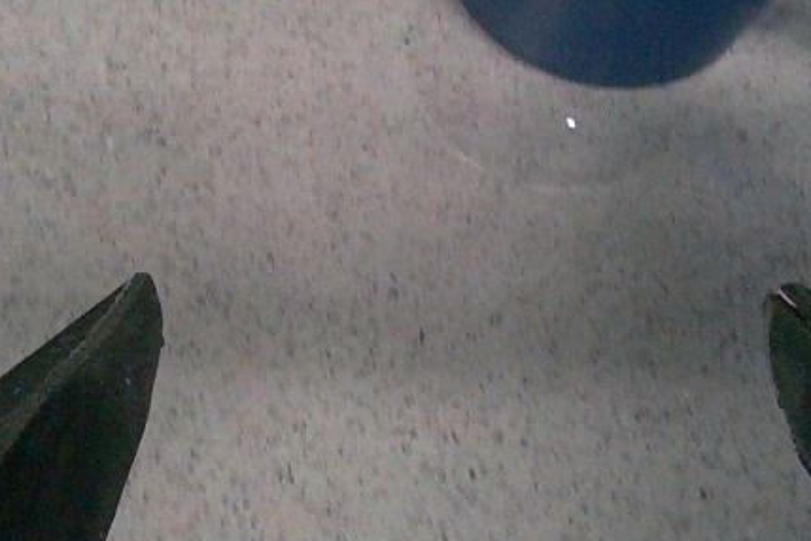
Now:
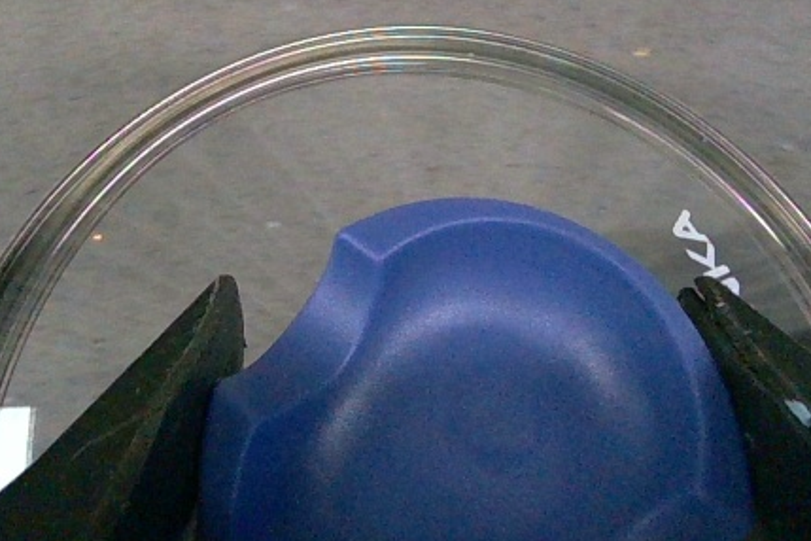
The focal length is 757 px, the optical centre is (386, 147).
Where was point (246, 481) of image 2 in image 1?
moved
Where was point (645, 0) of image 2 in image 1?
out of view
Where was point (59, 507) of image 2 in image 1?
on the gripper
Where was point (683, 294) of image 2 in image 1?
on the gripper
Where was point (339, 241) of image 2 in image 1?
out of view
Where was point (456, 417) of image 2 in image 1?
out of view
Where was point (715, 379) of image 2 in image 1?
on the gripper
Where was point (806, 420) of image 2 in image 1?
on the gripper
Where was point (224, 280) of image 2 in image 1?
on the gripper
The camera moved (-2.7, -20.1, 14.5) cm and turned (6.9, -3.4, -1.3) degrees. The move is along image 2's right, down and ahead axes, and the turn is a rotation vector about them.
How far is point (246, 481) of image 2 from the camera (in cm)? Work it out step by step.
Match in image 1: it moved, so can't triangulate
Depth: about 7.5 cm
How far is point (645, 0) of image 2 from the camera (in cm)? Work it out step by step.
Match in image 1: out of view, so can't triangulate
Depth: about 42.4 cm
